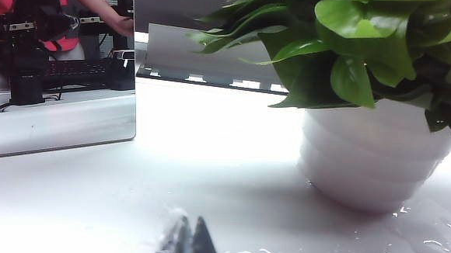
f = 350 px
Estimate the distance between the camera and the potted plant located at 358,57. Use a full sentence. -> The range from the camera to the potted plant located at 358,57 is 21.4 centimeters.
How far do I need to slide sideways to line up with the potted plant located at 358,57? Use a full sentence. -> The off-center distance of the potted plant located at 358,57 from the gripper centerline is 8.9 centimeters to the right.
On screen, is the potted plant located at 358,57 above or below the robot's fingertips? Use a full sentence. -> In the photo, the potted plant located at 358,57 is above the robot's fingertips.
